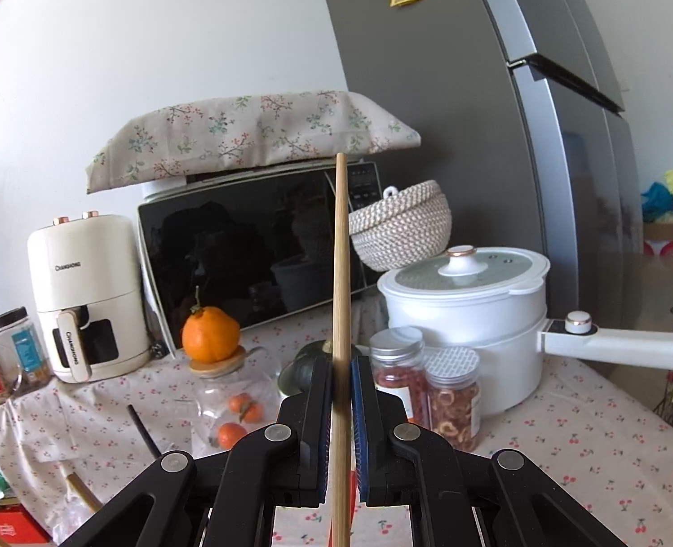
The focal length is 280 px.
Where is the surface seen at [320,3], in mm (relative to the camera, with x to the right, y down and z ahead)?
(-59, -918, 859)

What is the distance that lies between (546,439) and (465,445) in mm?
101

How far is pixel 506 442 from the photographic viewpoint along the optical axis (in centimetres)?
31.3

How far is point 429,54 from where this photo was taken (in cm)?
61.8

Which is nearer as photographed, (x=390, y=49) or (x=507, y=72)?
(x=507, y=72)

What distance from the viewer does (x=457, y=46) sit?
1.797 feet

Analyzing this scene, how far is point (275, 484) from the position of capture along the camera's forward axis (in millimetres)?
70

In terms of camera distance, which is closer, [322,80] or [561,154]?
[561,154]

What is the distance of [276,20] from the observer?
803mm

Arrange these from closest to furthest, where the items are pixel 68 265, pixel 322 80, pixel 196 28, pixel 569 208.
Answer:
pixel 68 265 → pixel 569 208 → pixel 196 28 → pixel 322 80

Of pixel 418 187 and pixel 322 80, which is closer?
pixel 418 187

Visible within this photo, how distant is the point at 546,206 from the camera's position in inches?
20.05

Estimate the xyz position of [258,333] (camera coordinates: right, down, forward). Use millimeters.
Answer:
(-142, 108, 588)

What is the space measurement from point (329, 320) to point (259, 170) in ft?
1.044

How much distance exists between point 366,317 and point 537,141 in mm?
490

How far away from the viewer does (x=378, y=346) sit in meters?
0.331

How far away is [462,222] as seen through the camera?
27.69 inches

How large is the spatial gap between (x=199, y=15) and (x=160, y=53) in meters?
0.179

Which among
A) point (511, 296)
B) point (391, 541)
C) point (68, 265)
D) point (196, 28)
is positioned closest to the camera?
point (391, 541)

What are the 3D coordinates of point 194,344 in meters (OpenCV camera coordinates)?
(-0.181, 0.090, 0.390)

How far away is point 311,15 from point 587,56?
2.842 ft

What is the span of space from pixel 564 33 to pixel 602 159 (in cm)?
33.0

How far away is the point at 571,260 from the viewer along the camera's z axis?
49.0cm
